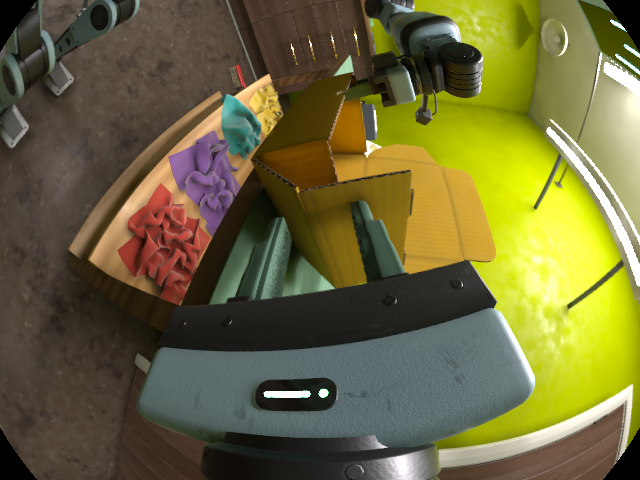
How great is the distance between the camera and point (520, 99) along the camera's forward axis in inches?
48.14

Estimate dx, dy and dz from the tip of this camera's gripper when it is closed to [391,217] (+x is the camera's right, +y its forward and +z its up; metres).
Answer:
(0.053, 0.008, 0.004)

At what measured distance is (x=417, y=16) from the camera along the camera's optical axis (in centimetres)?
21.0

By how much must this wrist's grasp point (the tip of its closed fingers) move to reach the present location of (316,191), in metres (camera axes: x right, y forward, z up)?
(-0.002, -0.018, 0.017)

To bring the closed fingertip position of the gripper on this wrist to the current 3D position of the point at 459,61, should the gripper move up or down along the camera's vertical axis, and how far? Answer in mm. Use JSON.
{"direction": "up", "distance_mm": 221}

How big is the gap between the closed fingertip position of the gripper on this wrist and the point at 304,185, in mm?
52

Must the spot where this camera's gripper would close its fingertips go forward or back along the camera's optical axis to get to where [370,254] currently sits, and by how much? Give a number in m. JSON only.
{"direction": "back", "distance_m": 0.056}

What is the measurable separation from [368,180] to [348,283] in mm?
135

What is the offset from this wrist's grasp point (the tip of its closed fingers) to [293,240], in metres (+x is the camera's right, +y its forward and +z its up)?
(-0.031, 0.108, -0.013)

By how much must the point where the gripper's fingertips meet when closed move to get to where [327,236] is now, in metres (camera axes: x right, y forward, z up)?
(0.006, 0.018, -0.010)

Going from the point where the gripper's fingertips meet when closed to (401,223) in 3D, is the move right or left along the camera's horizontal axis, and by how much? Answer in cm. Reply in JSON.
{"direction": "right", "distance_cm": 6.4}

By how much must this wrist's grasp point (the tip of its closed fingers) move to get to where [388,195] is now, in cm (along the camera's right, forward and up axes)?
(4.6, -1.0, 1.7)

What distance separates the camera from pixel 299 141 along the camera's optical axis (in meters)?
0.159

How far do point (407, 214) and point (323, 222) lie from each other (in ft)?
0.210

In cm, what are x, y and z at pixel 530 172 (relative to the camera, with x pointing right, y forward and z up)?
(129.9, 89.8, 41.7)

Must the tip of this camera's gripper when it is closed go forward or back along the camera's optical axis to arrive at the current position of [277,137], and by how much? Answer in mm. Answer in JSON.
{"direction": "forward", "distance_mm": 27}

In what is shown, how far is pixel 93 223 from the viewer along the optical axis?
0.414m

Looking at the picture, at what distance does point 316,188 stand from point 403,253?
11.6 cm

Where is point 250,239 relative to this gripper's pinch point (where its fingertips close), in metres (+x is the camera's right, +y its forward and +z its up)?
(-0.058, 0.028, -0.012)

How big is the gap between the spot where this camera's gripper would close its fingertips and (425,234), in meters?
0.192
